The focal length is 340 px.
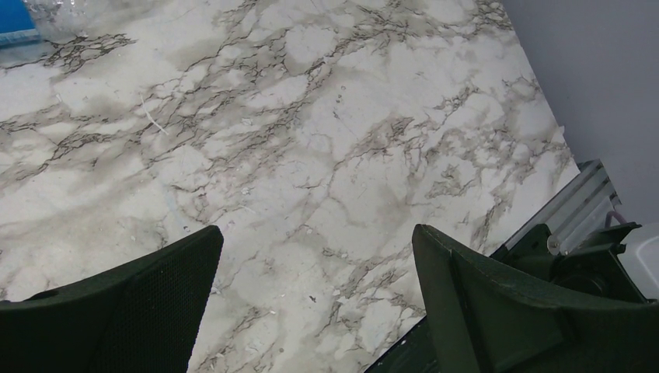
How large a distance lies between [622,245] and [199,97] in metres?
0.431

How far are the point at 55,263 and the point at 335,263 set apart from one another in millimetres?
230

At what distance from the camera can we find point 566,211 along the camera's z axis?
53.6 centimetres

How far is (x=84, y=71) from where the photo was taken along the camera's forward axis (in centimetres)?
27.3

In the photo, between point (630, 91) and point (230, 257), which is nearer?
point (230, 257)

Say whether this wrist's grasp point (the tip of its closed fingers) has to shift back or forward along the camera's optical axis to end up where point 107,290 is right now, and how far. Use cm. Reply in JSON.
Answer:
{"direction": "back", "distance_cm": 7.2}

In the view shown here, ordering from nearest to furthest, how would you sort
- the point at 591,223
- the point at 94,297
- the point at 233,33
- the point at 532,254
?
the point at 94,297 < the point at 233,33 < the point at 532,254 < the point at 591,223

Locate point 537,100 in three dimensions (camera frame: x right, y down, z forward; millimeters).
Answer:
(339, -149, 553)

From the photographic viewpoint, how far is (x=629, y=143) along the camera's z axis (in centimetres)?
54.6

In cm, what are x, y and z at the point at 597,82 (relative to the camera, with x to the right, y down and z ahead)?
(42.9, -17.5, 53.9)

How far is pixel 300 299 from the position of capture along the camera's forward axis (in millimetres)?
322

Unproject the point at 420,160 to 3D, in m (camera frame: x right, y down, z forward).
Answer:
(0.108, -0.038, 0.418)

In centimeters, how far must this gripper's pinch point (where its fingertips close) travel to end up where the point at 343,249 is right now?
20.7

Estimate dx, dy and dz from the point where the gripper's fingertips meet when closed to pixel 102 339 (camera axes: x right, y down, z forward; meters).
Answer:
(-0.041, 0.013, -0.078)

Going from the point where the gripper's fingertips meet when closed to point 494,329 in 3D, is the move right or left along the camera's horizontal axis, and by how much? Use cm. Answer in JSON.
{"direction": "right", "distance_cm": 4.6}

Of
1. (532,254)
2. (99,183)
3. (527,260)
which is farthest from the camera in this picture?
(532,254)

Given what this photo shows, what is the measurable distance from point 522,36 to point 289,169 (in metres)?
0.511

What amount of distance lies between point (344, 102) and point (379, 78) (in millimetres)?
65

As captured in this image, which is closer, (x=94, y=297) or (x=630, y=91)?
(x=94, y=297)

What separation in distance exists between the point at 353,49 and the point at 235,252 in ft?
0.882

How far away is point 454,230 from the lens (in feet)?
1.389

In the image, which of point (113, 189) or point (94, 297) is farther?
point (113, 189)

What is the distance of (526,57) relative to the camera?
561 millimetres

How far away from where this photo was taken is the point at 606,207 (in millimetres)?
588

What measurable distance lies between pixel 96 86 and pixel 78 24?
5.5 centimetres

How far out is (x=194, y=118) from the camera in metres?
0.306

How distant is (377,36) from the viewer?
16.58 inches
